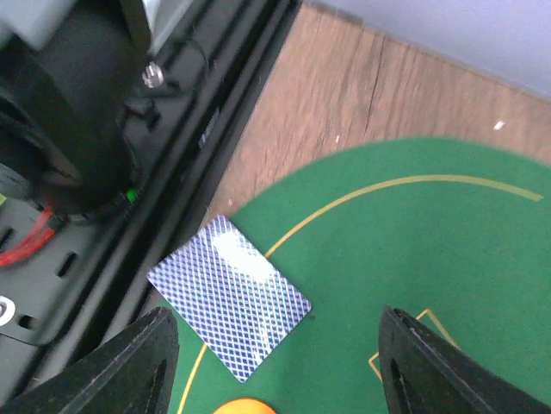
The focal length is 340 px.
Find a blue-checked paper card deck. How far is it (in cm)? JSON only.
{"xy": [228, 292], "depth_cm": 21.1}
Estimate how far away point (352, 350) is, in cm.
21.2
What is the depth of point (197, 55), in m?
0.28
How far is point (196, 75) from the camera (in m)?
0.27
